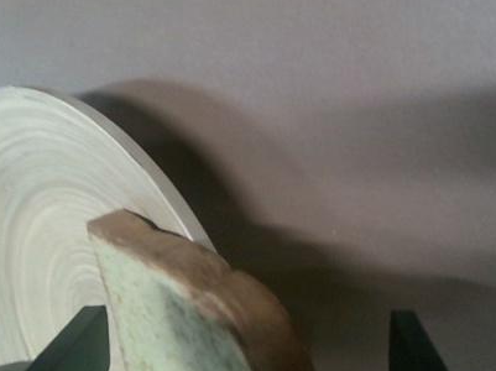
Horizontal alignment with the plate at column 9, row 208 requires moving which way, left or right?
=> The answer is left.
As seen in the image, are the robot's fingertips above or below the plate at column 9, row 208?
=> The robot's fingertips appear below the plate at column 9, row 208 in the image.
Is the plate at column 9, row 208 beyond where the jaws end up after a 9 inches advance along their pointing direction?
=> nope
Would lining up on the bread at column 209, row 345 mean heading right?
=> nope
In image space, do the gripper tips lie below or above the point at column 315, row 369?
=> The gripper tips appear above the point at column 315, row 369 in the camera image.
